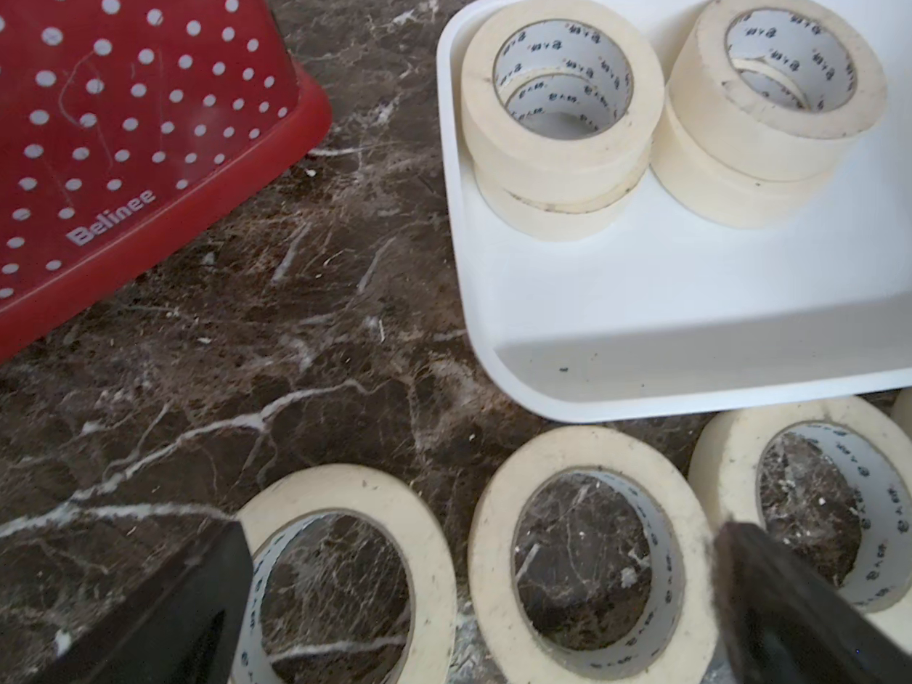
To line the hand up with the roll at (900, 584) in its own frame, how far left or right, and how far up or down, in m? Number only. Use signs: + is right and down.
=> [0.199, 0.141]
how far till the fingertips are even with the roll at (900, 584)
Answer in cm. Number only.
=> 8.1
